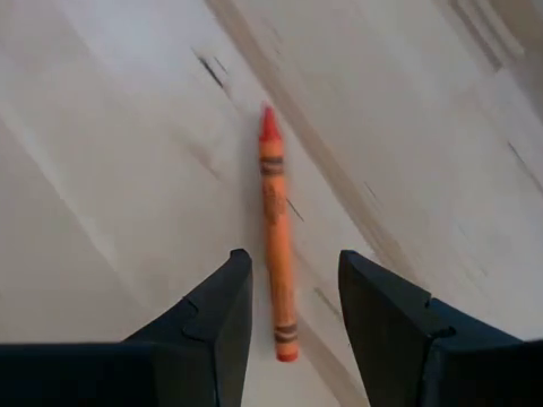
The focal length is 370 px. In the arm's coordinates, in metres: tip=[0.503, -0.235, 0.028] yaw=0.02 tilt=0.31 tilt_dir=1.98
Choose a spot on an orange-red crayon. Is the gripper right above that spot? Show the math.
Orange-red crayon: pixel (277, 235)
Spot straight below the gripper: (303, 250)
Gap right in the image ≈ -0.009 m
Gap up in the image ≈ 0.006 m
Image right, in the arm's axes = (cos(yaw), sin(yaw)) = (cos(0.02), sin(0.02)) = (1.000, 0.020)
Image up, in the arm's axes = (-sin(yaw), cos(yaw)) = (-0.020, 1.000)
Move = gap right * image right + gap up * image up = -0.009 * (1.000, 0.020) + 0.006 * (-0.020, 1.000) = (-0.009, 0.006) m
Goal = tip + move = (0.503, -0.235) + (-0.009, 0.006) = (0.494, -0.229) m
Length of the move = sqrt((-0.009)^2 + 0.006^2) = 0.011 m
Lined up (within 0.02 m)? 0.011 < 0.02, so yes
